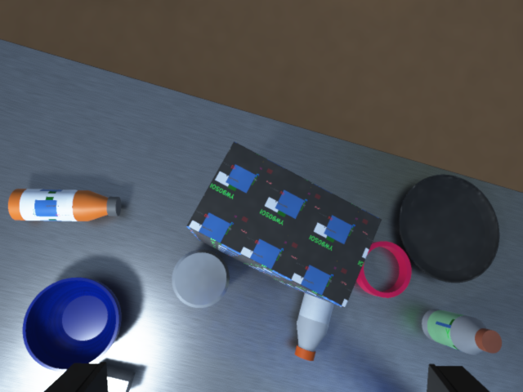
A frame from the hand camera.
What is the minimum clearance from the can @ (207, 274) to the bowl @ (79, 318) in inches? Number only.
3
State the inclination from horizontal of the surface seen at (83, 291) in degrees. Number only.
38
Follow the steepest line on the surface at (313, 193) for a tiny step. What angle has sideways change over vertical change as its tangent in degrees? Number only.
90
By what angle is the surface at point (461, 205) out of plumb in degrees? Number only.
90
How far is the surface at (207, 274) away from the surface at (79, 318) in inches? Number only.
9
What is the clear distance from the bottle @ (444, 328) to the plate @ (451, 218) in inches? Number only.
2
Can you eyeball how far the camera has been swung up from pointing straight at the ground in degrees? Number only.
13
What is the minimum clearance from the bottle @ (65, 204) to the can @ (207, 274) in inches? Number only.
5
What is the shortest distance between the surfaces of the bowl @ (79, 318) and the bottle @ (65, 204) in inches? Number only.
3
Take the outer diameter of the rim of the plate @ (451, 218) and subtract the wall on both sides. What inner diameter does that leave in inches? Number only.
7
